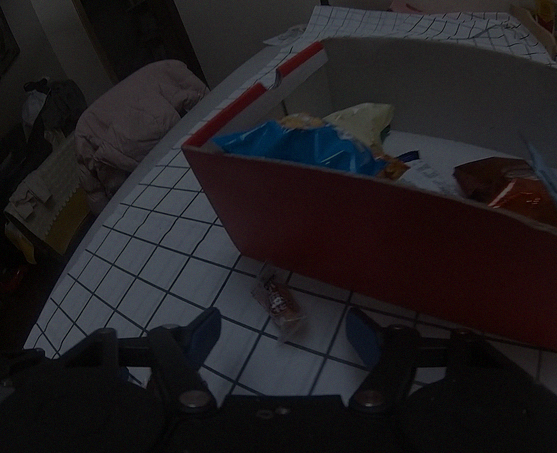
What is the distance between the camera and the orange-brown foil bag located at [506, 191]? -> ~14.6 centimetres.
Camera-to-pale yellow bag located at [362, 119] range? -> ~22.1 centimetres.
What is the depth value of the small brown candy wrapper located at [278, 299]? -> ~19.3 centimetres.
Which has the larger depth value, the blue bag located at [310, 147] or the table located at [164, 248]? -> The table.
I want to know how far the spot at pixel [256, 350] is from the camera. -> ~18.5 centimetres.
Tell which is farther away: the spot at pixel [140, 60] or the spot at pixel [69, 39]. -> The spot at pixel [140, 60].
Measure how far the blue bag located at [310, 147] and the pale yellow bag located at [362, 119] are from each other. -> ~10.7 centimetres.
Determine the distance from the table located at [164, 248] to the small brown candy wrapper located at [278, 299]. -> ~14.2 centimetres.
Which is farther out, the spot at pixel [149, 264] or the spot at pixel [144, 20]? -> The spot at pixel [144, 20].
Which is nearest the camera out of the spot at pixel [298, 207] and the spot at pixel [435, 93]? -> The spot at pixel [298, 207].
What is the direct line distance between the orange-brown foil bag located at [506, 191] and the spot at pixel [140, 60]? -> ~381.7 centimetres.
